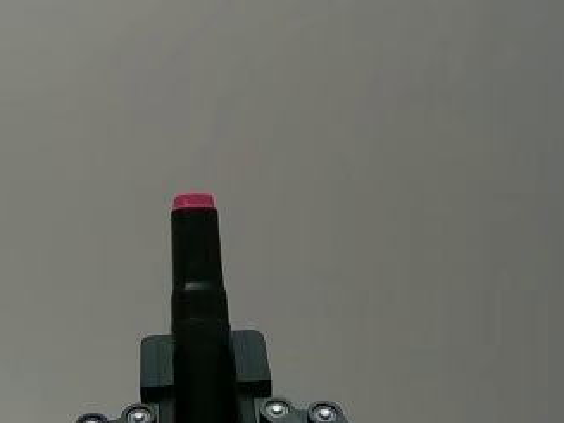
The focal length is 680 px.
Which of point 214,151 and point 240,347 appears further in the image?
point 214,151

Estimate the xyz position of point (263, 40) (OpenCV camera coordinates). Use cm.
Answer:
(-1.3, -11.2, 44.0)

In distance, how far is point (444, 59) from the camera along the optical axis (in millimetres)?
424

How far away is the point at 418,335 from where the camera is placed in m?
0.467

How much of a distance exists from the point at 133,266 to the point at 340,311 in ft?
0.523

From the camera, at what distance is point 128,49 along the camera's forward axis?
45.9 cm

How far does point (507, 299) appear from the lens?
448mm

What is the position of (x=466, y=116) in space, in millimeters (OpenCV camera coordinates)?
(113, -60, 434)

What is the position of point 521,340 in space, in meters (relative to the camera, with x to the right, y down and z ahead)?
(0.146, 0.079, 0.449)

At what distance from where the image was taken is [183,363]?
0.494 feet

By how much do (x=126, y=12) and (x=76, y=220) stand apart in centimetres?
16.7

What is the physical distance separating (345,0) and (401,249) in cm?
16.5

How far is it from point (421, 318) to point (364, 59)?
173 millimetres

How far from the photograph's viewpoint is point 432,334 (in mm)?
465

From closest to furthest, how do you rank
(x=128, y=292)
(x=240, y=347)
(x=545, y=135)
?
(x=240, y=347) → (x=545, y=135) → (x=128, y=292)

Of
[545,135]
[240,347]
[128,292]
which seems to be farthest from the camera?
[128,292]

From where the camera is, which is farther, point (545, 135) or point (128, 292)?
point (128, 292)

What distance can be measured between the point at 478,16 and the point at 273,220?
18.7 cm

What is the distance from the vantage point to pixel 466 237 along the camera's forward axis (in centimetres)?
44.9

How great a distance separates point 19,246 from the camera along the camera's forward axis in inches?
21.04

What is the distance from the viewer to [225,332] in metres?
0.155

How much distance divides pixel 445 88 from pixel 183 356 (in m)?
0.324

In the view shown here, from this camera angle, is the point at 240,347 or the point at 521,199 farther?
the point at 521,199
